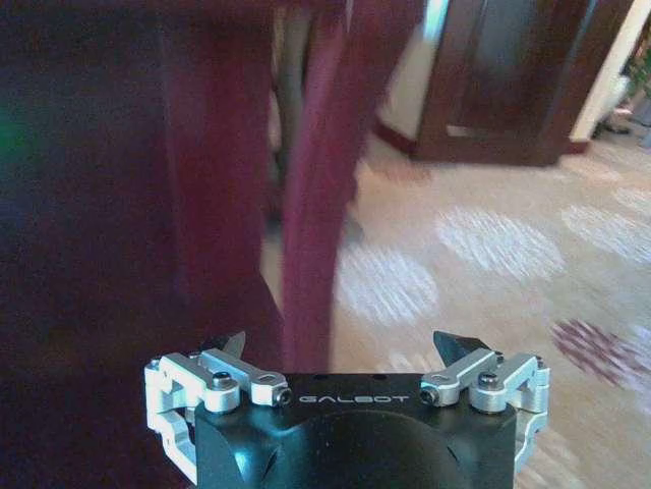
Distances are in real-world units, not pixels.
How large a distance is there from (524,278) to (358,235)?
527 millimetres

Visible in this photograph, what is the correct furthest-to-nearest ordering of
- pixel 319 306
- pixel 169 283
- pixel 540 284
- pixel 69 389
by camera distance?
pixel 540 284 → pixel 169 283 → pixel 69 389 → pixel 319 306

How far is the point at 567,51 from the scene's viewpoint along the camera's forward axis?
5.838 feet

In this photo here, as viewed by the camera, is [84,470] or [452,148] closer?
[84,470]

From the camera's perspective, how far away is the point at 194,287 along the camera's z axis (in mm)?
869

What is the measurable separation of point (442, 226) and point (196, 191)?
95.3 cm

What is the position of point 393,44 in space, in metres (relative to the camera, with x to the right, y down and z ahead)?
(0.057, -0.161, 0.314)

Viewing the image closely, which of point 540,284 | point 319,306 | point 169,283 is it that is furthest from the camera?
point 540,284

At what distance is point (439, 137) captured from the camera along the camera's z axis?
1.898 meters

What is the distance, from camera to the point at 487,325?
1.018 metres

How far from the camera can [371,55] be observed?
1.032ft

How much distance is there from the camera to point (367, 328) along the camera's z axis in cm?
96.0

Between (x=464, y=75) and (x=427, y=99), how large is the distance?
0.598ft

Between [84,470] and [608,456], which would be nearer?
[84,470]

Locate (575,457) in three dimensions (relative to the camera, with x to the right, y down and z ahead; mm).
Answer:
(475, 393, 738)

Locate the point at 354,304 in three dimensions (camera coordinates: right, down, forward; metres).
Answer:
(0.086, 0.146, 1.027)

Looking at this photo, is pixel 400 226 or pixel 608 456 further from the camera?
pixel 400 226

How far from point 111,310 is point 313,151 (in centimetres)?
63.7

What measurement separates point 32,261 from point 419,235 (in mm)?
1075

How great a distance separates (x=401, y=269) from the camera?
118.0 cm

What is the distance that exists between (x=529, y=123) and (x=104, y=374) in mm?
2069

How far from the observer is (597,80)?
205.5 cm

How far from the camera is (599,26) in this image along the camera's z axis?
174.9 centimetres
